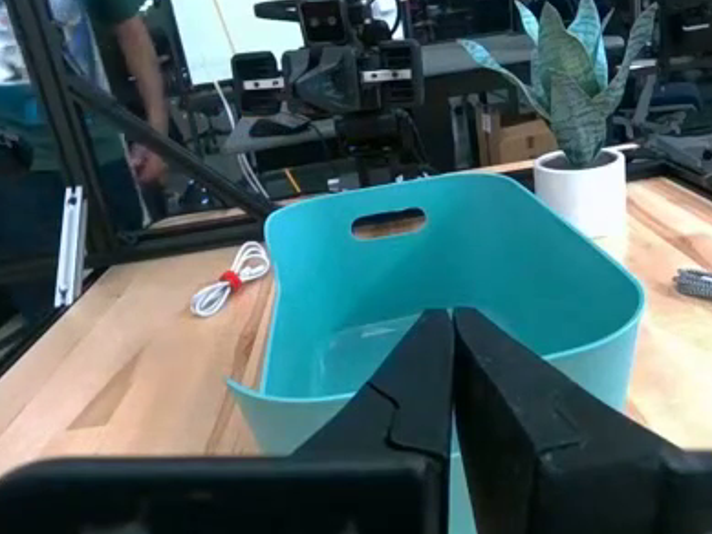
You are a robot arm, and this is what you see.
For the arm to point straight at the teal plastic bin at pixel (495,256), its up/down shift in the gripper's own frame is 0.12 meters down.
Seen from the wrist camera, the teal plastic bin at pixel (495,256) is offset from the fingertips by 0.06 meters to the right.
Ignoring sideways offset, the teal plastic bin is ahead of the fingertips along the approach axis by 0.31 meters.
